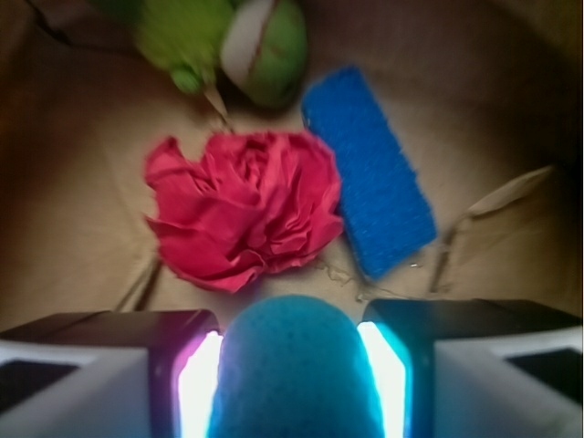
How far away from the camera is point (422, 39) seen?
11.3cm

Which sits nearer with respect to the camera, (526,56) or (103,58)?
(526,56)

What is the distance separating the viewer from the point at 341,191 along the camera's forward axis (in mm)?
97

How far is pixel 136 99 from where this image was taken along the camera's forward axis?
129 millimetres

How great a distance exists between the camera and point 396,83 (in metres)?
0.122

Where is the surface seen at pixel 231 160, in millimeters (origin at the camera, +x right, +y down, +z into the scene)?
(-13, -18, 85)

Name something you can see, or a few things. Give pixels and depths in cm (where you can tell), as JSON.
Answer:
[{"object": "blue ball", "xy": [290, 370]}, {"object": "red wad", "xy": [242, 210], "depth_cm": 7.6}]

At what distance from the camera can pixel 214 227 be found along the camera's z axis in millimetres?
77

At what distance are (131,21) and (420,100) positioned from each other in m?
0.115

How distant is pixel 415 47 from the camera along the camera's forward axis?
116mm

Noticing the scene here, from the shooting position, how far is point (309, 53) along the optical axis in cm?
12.1

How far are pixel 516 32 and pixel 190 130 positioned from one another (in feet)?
0.418

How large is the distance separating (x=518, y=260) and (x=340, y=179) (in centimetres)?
7.6

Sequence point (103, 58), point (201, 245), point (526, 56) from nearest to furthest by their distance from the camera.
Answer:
point (201, 245), point (526, 56), point (103, 58)

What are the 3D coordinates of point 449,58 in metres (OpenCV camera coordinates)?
(0.068, -0.065, 0.114)

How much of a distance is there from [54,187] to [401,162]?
13.8cm

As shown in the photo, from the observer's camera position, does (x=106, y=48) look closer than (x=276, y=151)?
No

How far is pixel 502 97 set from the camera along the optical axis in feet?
0.374
